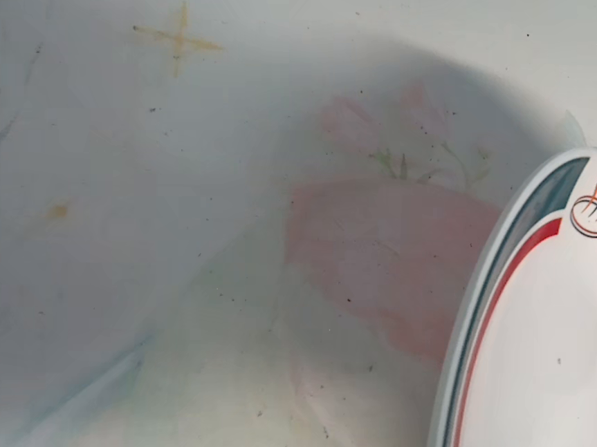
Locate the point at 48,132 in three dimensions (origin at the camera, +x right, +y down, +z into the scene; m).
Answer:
(-0.081, -0.028, 0.193)

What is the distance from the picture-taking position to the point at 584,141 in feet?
0.727

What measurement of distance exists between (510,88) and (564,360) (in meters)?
0.137

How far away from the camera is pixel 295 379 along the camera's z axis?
6.88 inches

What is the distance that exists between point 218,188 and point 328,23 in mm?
87

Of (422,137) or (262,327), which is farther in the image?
(422,137)

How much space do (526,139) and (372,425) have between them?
14.8cm

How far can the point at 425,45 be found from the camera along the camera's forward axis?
8.83 inches

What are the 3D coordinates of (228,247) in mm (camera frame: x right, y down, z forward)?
(-23, 10, 187)

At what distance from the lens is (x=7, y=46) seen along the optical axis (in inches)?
7.90

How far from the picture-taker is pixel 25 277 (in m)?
0.178

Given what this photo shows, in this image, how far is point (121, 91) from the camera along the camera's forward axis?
200 mm

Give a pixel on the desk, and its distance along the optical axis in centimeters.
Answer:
[68,180], 18.9 centimeters

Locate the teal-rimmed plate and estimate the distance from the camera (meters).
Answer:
[557, 381], 0.142 meters

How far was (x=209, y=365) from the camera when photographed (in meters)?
0.174

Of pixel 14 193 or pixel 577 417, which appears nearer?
pixel 577 417

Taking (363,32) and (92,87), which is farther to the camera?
(363,32)

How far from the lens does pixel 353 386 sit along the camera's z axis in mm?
176

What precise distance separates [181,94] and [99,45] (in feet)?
0.101
